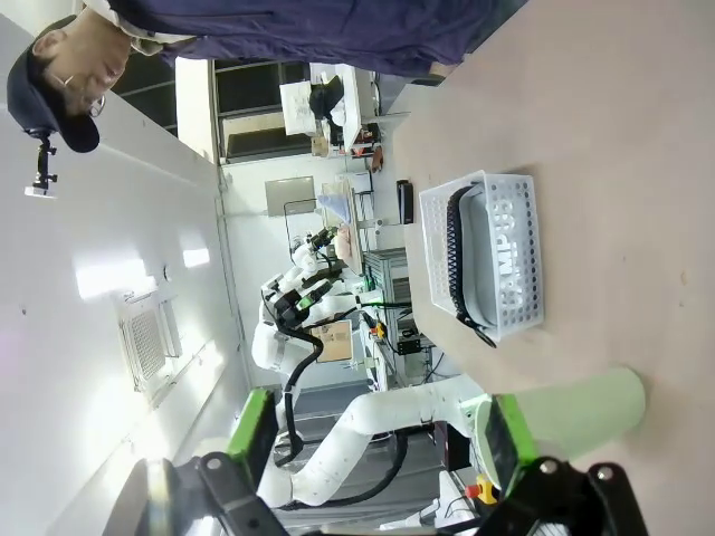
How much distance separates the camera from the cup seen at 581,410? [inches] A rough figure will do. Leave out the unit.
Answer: 12
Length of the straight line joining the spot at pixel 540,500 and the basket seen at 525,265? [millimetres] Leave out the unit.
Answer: 438
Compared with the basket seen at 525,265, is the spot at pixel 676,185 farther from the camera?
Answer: No.
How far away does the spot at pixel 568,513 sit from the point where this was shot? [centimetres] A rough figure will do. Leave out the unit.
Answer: 9
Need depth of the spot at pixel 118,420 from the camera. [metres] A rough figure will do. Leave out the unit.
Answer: 2.22
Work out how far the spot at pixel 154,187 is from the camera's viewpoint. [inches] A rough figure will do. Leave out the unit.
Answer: 137
